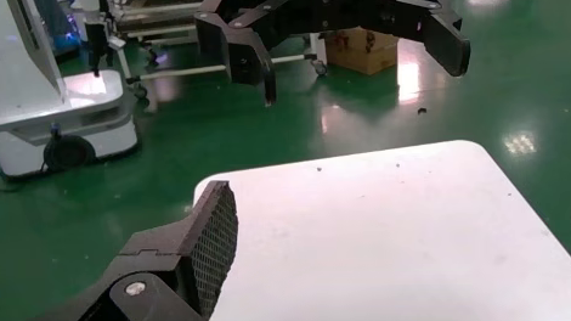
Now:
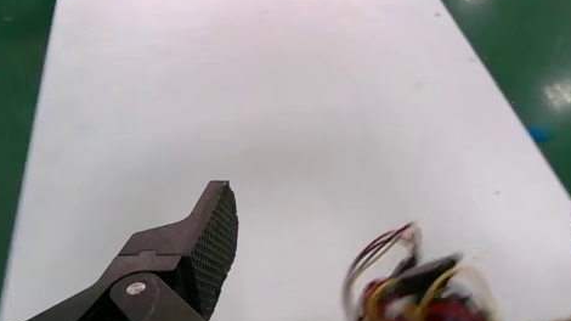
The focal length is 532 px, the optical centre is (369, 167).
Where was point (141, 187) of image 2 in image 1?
out of view
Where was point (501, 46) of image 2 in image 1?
[558, 207]
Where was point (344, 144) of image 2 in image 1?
[443, 312]
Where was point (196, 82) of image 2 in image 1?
[312, 259]
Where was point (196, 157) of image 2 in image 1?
out of view
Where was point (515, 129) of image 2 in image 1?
out of view
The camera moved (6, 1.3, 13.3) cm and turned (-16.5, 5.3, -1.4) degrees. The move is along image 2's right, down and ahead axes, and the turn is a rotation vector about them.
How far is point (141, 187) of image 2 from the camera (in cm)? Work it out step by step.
Match in image 1: out of view, so can't triangulate
Depth by eye ≈ 57.7 cm
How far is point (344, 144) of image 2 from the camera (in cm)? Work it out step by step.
Match in image 1: (443, 312)
Lens distortion: small
Without the rotation = (443, 312) rotated by (16.5, -5.3, 1.4) degrees = (390, 156)
Disparity in x = 390 − 344 = 46 px
Pixels from centre = 390 − 369 = 21 px
Depth = (focal length × move right − pixels from centre × move ahead) ÷ disparity = (532 × 6 − 21 × 13.3) ÷ 46 = (3192 − 279.3) ÷ 46 = 2912.7 ÷ 46 = 63.3 cm
